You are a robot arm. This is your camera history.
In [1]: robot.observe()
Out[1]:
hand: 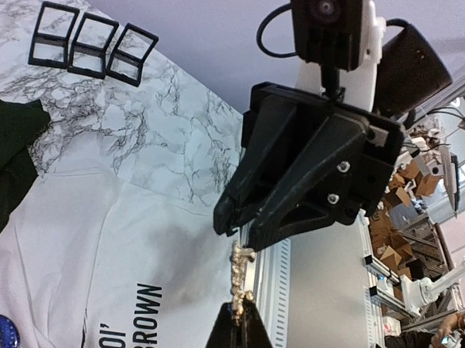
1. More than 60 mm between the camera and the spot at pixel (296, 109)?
yes
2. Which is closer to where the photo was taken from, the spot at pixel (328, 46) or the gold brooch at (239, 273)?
That would be the gold brooch at (239, 273).
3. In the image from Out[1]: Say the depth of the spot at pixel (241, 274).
It's roughly 83 mm from the lens.
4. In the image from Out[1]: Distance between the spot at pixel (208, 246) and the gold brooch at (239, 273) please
They're about 309 mm apart.
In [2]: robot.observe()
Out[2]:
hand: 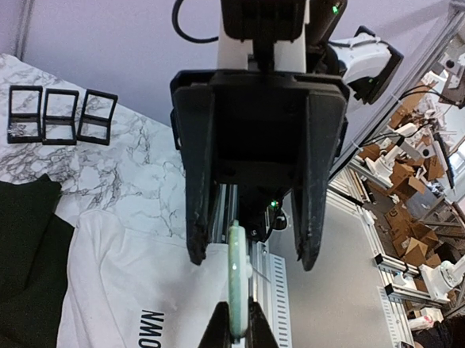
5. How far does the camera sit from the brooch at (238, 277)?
71 mm or so.
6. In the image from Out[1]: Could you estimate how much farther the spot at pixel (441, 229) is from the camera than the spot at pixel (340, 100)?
Around 2385 mm deeper.
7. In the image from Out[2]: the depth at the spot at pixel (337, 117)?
Looks like 115 mm.
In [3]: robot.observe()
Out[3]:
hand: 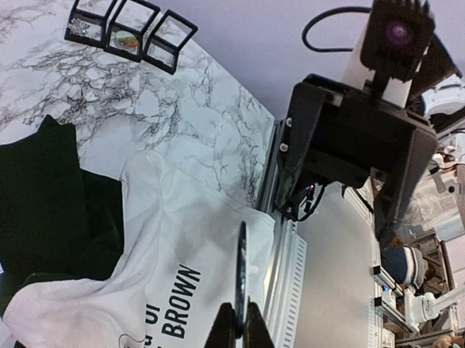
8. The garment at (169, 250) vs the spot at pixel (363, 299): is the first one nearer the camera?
yes
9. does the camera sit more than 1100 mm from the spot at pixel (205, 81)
no
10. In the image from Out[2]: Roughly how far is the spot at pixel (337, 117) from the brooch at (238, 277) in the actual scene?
Straight line: 84 mm.
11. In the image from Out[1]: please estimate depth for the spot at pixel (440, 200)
Roughly 3543 mm from the viewpoint.
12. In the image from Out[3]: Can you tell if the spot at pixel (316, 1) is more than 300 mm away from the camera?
yes
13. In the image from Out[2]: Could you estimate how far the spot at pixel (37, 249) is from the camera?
The spot at pixel (37, 249) sits about 286 mm away.
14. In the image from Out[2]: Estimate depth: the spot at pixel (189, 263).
406 mm or so.
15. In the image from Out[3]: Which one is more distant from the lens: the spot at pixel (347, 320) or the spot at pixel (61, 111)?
That would be the spot at pixel (347, 320).
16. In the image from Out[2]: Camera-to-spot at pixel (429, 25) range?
Somewhere near 508 mm.
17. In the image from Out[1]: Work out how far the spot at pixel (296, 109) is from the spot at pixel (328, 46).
Roughly 40 mm.
